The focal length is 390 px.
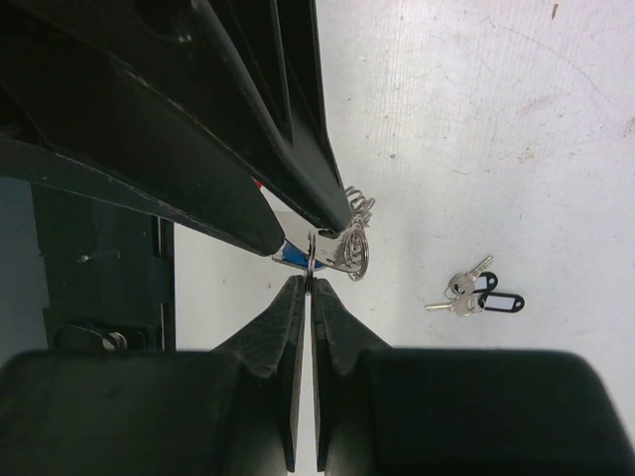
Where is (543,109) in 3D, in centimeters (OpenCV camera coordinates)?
(21.4, -12.0, 36.4)

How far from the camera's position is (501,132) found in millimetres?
372

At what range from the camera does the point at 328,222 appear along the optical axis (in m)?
0.113

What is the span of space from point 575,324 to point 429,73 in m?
0.309

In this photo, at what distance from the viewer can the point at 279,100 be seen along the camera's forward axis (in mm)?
93

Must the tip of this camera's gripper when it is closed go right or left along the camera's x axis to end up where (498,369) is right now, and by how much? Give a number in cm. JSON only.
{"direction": "right", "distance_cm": 1.8}

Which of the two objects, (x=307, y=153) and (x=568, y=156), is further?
(x=568, y=156)

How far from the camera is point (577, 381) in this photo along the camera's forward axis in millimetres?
32

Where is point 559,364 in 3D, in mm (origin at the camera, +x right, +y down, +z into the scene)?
(21, 11, 33)

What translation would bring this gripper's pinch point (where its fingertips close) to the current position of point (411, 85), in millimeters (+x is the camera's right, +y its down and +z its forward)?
(93, -161, 217)

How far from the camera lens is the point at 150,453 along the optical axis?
0.091ft

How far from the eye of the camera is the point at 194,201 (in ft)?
0.339

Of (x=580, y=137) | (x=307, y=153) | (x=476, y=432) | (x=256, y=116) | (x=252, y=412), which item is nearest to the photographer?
(x=476, y=432)

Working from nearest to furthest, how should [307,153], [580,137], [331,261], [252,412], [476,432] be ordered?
1. [476,432]
2. [252,412]
3. [307,153]
4. [331,261]
5. [580,137]

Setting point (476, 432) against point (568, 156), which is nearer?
point (476, 432)

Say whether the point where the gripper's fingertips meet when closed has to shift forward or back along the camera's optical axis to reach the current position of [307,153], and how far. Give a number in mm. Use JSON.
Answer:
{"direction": "back", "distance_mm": 48}

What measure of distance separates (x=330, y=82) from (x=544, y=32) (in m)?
0.196

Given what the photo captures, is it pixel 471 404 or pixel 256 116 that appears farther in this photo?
pixel 256 116

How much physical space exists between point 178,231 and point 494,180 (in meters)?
0.332

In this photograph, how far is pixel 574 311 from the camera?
1.362 ft

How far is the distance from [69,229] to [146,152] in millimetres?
407

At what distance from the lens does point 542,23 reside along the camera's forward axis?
13.57 inches

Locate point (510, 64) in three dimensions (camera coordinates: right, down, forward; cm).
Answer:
(17.9, -15.8, 35.6)

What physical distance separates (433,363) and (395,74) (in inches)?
14.79

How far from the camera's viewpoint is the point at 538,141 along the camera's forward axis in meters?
0.372

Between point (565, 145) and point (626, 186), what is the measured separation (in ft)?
0.248

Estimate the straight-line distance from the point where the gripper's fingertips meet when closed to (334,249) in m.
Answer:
0.027
